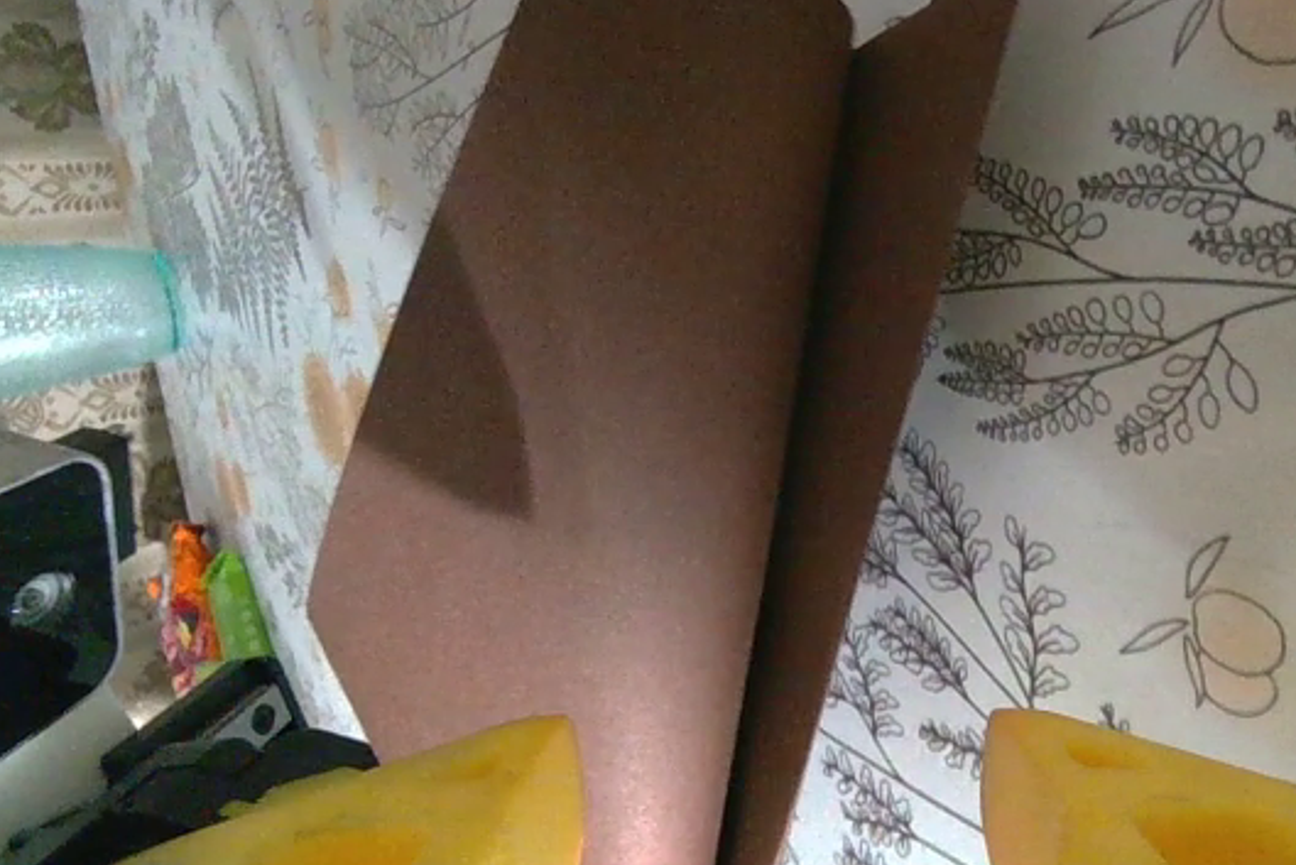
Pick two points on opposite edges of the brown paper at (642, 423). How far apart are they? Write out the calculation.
Real span: about 4.4 cm
Endpoints: (394, 331), (780, 475)
Apparent span = sqrt((780 - 394)^2 + (475 - 331)^2) = 412 px
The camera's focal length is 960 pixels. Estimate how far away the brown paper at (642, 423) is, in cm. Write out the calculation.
Distance from the camera = focal length * real span / apparent span = 960 * 4.4 / 412 = 10.3 cm
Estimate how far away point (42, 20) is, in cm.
61.8
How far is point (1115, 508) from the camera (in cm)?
10.5
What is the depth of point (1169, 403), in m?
0.098
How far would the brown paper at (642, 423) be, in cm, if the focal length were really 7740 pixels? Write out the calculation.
Distance from the camera = focal length * real span / apparent span = 7740 * 4.4 / 412 = 82.7 cm
